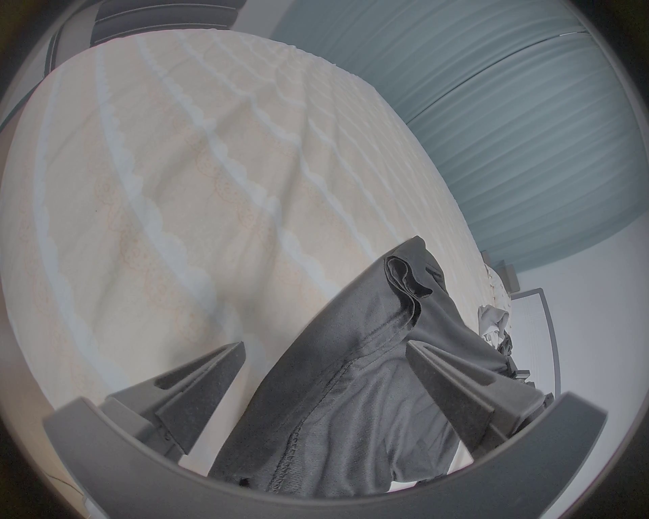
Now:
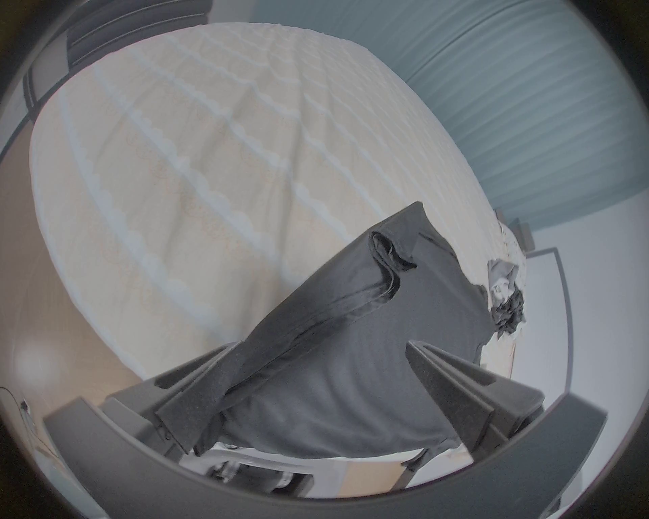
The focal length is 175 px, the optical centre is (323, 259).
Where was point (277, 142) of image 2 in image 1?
[267, 172]
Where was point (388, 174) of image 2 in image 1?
[391, 222]
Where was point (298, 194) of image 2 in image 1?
[285, 247]
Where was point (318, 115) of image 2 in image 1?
[321, 145]
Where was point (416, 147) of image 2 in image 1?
[417, 192]
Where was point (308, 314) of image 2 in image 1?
[286, 418]
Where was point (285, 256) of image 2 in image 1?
[259, 339]
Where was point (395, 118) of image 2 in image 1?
[398, 159]
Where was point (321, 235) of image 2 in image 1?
[312, 305]
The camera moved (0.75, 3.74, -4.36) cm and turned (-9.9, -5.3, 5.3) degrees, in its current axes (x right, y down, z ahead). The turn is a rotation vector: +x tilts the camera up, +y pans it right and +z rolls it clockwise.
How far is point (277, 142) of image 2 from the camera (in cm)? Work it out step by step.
Same point in image 1: (267, 172)
Lens distortion: too large to triangulate
Depth ≈ 17.4 cm
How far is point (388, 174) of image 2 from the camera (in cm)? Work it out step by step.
Same point in image 1: (391, 222)
Lens distortion: too large to triangulate
Depth ≈ 27.0 cm
